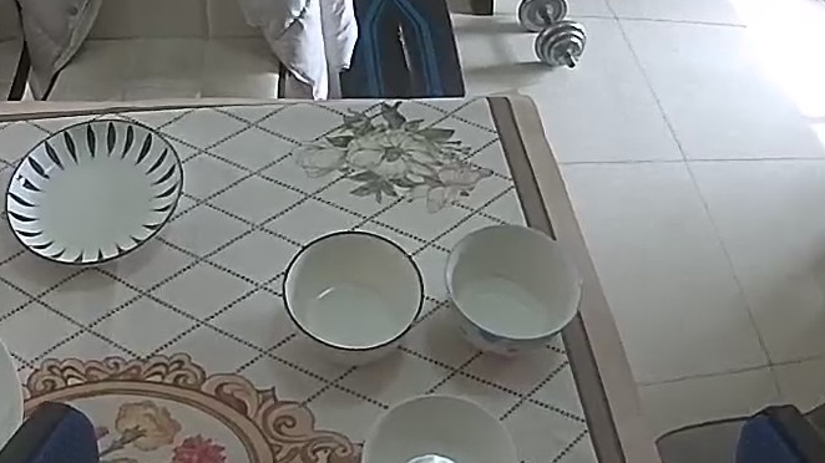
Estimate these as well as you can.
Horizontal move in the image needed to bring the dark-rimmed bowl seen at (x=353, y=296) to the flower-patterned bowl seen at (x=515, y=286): right.
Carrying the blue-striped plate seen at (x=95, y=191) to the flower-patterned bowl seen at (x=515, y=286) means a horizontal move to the right in the frame.
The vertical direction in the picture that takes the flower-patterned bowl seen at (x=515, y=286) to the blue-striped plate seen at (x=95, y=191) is up.
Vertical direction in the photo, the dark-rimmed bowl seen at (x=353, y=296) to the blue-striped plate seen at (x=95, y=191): up.
